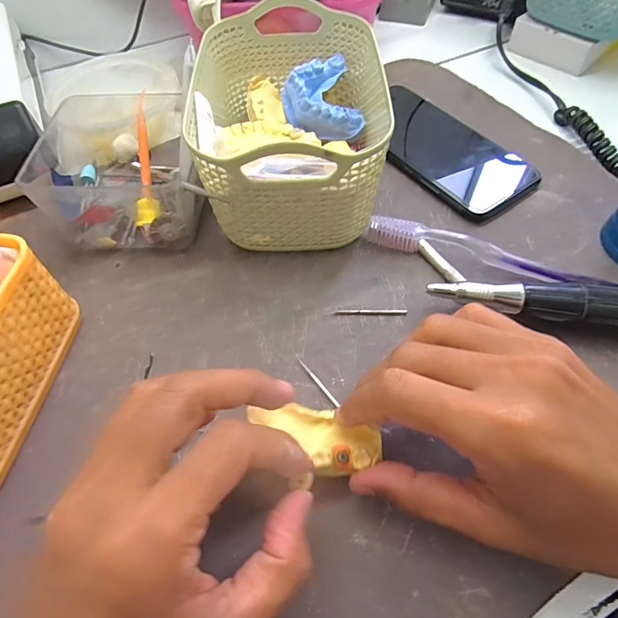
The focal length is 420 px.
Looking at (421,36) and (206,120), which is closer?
(206,120)

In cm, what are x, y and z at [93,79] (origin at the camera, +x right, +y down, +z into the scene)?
(-18.1, -19.2, 35.3)

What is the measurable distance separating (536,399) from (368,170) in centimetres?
14.5

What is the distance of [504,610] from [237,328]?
0.189 meters

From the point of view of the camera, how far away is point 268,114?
0.330m

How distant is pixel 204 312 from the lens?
0.867 feet

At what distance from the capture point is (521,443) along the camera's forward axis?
0.136m

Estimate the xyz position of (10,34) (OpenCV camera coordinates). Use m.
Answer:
(-0.242, -0.222, 0.342)

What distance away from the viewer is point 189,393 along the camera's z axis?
0.147 m

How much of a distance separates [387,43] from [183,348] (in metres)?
0.465

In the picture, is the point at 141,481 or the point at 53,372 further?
the point at 53,372

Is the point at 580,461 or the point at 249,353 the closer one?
the point at 580,461

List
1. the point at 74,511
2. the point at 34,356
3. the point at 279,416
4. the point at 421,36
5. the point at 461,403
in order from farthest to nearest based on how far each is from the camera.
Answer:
1. the point at 421,36
2. the point at 34,356
3. the point at 279,416
4. the point at 461,403
5. the point at 74,511

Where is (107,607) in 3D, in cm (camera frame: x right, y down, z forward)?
(-5.3, 7.8, 11.1)

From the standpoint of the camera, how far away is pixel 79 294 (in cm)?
27.3

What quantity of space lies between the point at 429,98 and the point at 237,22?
176mm

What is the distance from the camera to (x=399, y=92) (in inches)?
15.00

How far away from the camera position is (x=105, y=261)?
0.945ft

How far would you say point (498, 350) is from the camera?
171 mm

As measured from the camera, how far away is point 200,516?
0.126 metres

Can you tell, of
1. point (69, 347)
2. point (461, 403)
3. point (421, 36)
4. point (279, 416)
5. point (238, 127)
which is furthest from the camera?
point (421, 36)

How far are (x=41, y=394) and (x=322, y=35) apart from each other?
1.009 ft

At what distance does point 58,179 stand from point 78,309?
0.295 ft
